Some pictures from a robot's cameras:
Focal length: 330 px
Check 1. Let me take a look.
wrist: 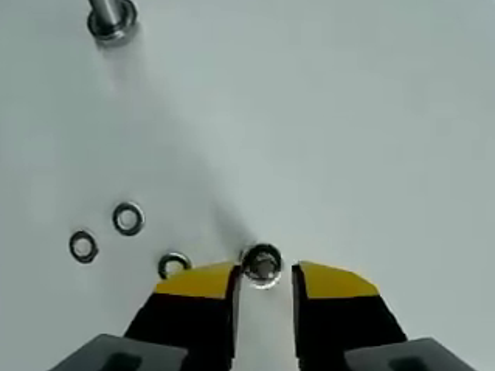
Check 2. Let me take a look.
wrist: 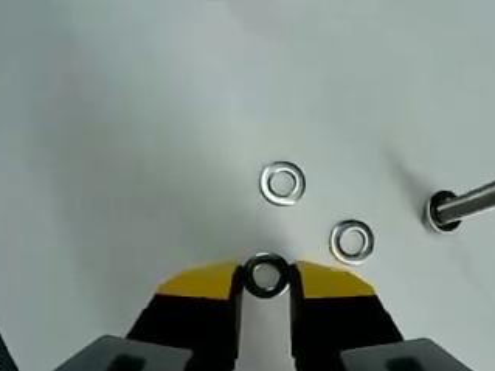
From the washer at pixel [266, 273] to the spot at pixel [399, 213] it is 6.4 cm.
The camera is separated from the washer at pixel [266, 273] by 13.2 cm.
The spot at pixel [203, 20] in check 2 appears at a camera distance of 16.2 cm.
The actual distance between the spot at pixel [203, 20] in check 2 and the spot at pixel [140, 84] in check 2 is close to 5.0 cm.
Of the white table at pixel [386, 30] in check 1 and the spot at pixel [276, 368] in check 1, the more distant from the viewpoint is the white table at pixel [386, 30] in check 1.
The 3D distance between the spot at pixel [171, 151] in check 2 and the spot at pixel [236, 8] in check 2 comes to 8.9 cm.
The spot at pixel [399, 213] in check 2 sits 13.6 cm from the camera.
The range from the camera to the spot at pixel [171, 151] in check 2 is 14.5 cm.
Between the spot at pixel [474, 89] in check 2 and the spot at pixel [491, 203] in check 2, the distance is 9.5 cm.
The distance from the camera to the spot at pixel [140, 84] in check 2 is 15.4 cm.
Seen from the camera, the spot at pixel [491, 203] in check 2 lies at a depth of 9.0 cm.
